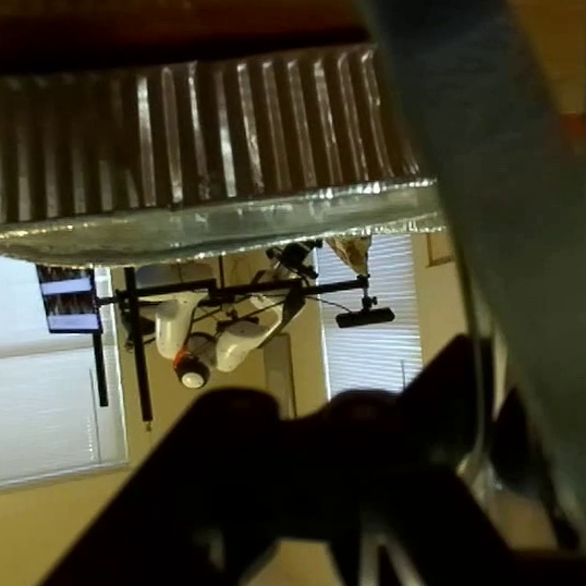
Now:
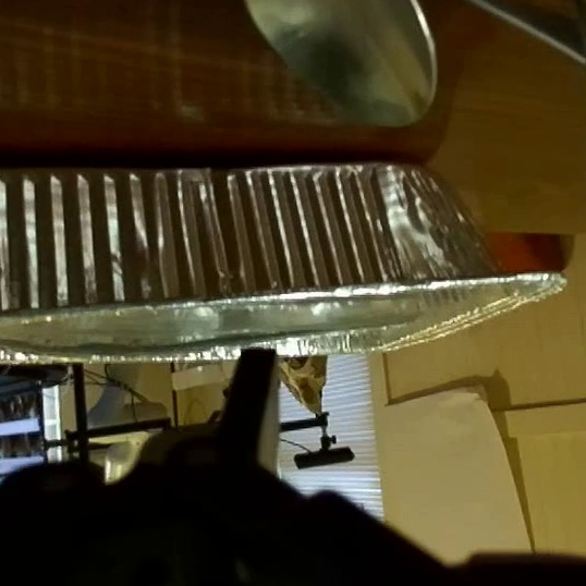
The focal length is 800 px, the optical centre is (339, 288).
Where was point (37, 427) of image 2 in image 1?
[89, 286]
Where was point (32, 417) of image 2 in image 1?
[83, 277]
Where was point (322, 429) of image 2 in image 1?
[364, 291]
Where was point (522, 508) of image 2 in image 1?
hidden
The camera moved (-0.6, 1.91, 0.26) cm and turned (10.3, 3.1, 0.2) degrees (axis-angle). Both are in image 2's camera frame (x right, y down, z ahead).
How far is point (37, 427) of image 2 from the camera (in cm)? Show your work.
In image 1: (89, 286)
Lens distortion: small
With the camera's turn undone = (89, 286) rotated by (-10.3, -3.1, -0.2) degrees = (36, 434)
Shift in y = 434 - 427 = 7 px, too small to triangulate
Estimated depth ≈ 227.0 cm
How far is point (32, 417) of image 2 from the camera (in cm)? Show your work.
In image 1: (83, 277)
Lens distortion: small
With the camera's turn undone = (83, 277) rotated by (-10.3, -3.1, -0.2) degrees = (31, 424)
Shift in y = 424 - 417 = 7 px, too small to triangulate
Estimated depth ≈ 227.3 cm
